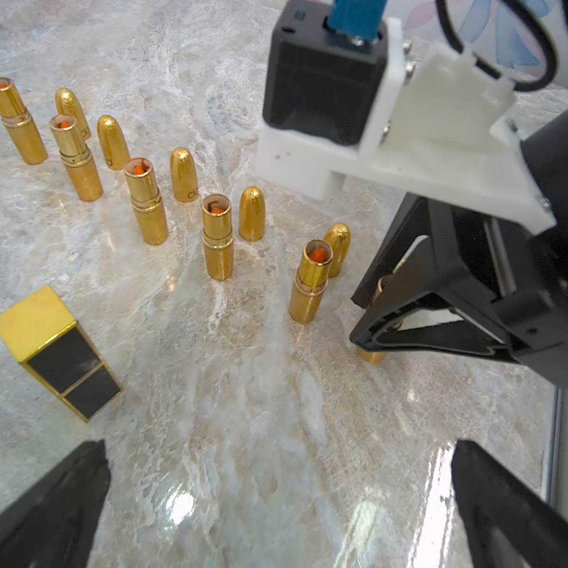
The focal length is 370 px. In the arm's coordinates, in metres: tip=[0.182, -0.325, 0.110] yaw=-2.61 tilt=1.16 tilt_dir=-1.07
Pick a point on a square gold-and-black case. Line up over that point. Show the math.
Square gold-and-black case: at (46, 340)
Going straight down, the gripper lands at: (265, 506)
Offset right in the picture ≈ -0.085 m
Offset up in the picture ≈ 0.039 m
Picture right, in the arm's axes = (cos(yaw), sin(yaw)) = (cos(-2.61), sin(-2.61)) = (-0.862, -0.507)
Picture up, in the arm's axes = (-sin(yaw), cos(yaw)) = (0.507, -0.862)
Move = offset right × picture right + offset up × picture up = -0.085 × (-0.862, -0.507) + 0.039 × (0.507, -0.862) = (0.093, 0.009) m
Target = tip + move = (0.182, -0.325) + (0.093, 0.009) = (0.275, -0.316) m
Distance to move = √(0.093² + 0.009²) = 0.093 m
Lined up to begin with (within 0.02 m)? 0.093 ≥ 0.02, so no
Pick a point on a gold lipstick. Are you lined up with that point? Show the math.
Gold lipstick: at (18, 121)
Going straight down, the gripper lands at: (265, 506)
Offset right in the picture ≈ -0.190 m
Offset up in the picture ≈ 0.217 m
Picture right, in the arm's axes = (cos(yaw), sin(yaw)) = (cos(-2.61), sin(-2.61)) = (-0.862, -0.507)
Picture up, in the arm's axes = (-sin(yaw), cos(yaw)) = (0.507, -0.862)
Move = offset right × picture right + offset up × picture up = -0.190 × (-0.862, -0.507) + 0.217 × (0.507, -0.862) = (0.274, -0.091) m
Target = tip + move = (0.182, -0.325) + (0.274, -0.091) = (0.456, -0.416) m
Distance to move = √(0.274² + (-0.091)²) = 0.289 m
Lined up (within 0.02 m)? 0.289 ≥ 0.02, so no
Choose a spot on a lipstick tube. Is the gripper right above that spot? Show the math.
Lipstick tube: at (65, 127)
Going straight down, the gripper lands at: (265, 506)
Offset right in the picture ≈ -0.136 m
Offset up in the picture ≈ 0.183 m
Picture right, in the arm's axes = (cos(yaw), sin(yaw)) = (cos(-2.61), sin(-2.61)) = (-0.862, -0.507)
Picture up, in the arm's axes = (-sin(yaw), cos(yaw)) = (0.507, -0.862)
Move = offset right × picture right + offset up × picture up = -0.136 × (-0.862, -0.507) + 0.183 × (0.507, -0.862) = (0.210, -0.089) m
Target = tip + move = (0.182, -0.325) + (0.210, -0.089) = (0.392, -0.414) m
Distance to move = √(0.210² + (-0.089)²) = 0.228 m
Lined up (within 0.02 m)? 0.228 ≥ 0.02, so no
